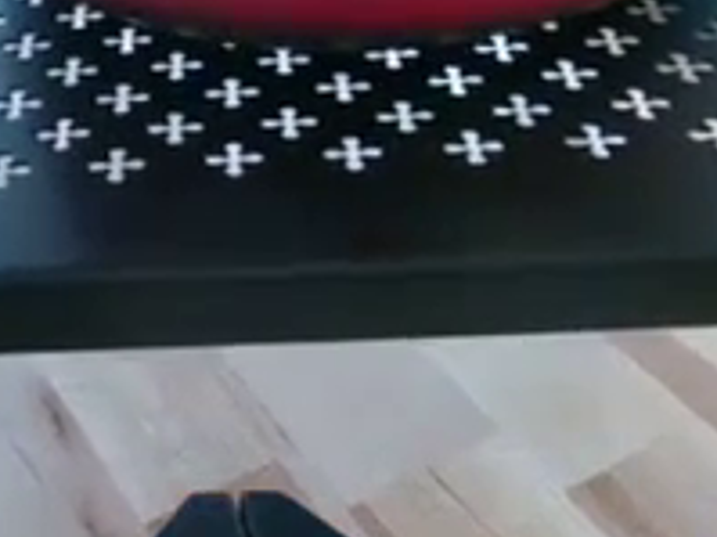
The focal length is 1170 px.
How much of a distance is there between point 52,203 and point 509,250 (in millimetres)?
59

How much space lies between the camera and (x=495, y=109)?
168 millimetres

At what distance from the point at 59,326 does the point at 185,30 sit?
0.166ft

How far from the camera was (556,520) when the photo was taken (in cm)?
28.1

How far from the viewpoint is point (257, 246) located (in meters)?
0.15

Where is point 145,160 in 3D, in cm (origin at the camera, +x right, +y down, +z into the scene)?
(-2.9, -1.5, 15.8)

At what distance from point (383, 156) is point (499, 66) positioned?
27mm

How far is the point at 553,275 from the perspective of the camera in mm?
148

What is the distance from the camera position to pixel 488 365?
12.44 inches

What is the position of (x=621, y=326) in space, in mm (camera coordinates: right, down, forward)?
(32, 7, 154)

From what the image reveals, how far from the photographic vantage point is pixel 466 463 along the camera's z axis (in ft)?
0.96

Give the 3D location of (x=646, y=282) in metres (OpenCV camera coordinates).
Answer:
(0.034, 0.002, 0.150)

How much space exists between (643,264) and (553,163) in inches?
0.77

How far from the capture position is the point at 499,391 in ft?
1.02

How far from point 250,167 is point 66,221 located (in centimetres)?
2.6

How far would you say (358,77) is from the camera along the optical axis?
0.17m

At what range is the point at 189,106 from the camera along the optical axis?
0.550 ft
